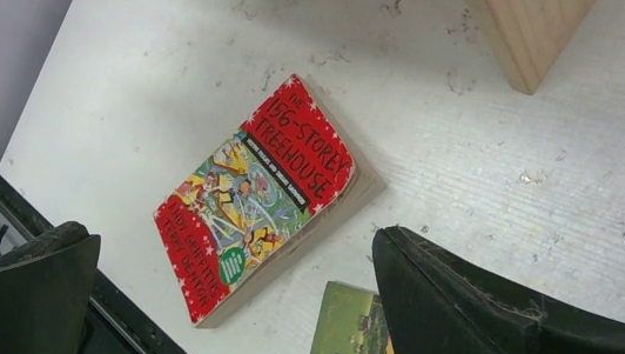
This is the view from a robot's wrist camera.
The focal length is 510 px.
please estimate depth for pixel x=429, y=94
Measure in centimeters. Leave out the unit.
40.1
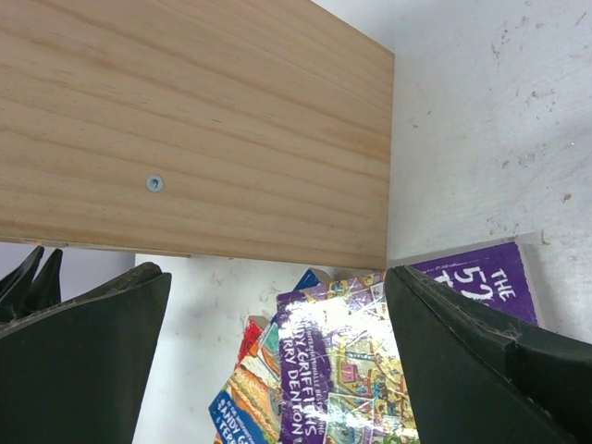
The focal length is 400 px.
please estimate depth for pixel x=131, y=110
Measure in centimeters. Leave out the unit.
21.5
